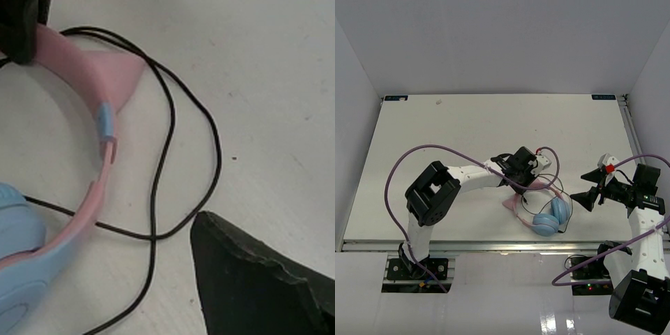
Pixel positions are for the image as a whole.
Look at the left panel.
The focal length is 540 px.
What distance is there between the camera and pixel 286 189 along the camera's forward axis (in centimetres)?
32.4

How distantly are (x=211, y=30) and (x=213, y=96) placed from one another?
0.050 m

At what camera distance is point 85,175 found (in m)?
0.313

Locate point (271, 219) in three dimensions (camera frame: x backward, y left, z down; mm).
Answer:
(-315, -57, 29)

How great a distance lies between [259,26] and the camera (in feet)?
1.211

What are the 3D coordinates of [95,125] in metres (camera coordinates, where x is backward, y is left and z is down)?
(-0.326, 0.045, -0.026)

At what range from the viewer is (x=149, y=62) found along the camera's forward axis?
0.349m

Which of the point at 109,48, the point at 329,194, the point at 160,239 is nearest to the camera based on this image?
the point at 160,239

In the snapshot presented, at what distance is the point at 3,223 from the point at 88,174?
9.0cm

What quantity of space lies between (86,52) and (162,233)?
126mm

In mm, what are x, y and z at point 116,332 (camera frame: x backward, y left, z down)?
(-279, 27, 86)

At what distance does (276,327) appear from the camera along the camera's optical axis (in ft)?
0.325

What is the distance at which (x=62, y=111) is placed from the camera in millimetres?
328

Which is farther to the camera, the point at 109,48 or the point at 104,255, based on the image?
the point at 109,48

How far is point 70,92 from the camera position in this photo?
33.4 centimetres

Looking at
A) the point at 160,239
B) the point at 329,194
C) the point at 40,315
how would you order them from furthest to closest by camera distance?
the point at 329,194 > the point at 160,239 > the point at 40,315

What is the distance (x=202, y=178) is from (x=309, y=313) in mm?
233

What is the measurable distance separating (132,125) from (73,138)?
0.037 meters

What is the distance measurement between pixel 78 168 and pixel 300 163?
13.0cm

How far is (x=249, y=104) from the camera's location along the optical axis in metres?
0.344

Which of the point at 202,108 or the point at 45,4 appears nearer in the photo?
the point at 45,4

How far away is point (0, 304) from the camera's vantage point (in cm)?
22.5
